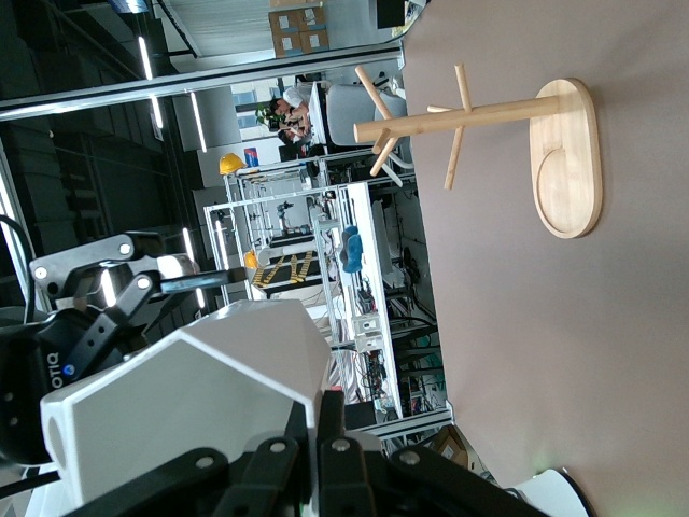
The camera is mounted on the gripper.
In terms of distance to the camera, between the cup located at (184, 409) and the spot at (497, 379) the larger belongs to the spot at (497, 379).
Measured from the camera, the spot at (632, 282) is 0.498 m away.
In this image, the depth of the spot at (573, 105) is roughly 0.528 m.
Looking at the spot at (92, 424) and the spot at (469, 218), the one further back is the spot at (469, 218).
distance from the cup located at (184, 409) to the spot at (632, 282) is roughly 0.523 m
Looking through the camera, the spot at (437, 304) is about 1.300 m away.
